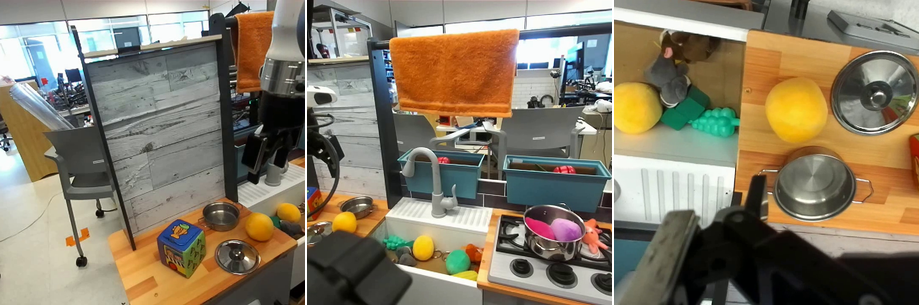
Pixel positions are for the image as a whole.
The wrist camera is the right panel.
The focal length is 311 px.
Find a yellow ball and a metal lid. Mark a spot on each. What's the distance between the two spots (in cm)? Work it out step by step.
Yellow ball: pixel (634, 107), depth ~ 38.7 cm
Metal lid: pixel (877, 93), depth ~ 32.9 cm
Gap in the image plane ~ 28.8 cm
Depth gap = 38.7 - 32.9 = 5.8 cm
Straight-line distance = sqrt(gap in the image plane**2 + depth gap**2) = sqrt(28.8**2 + 5.8**2) = 29.4 cm
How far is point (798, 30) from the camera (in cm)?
35.1
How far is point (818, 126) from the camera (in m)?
0.308
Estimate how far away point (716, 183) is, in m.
0.398
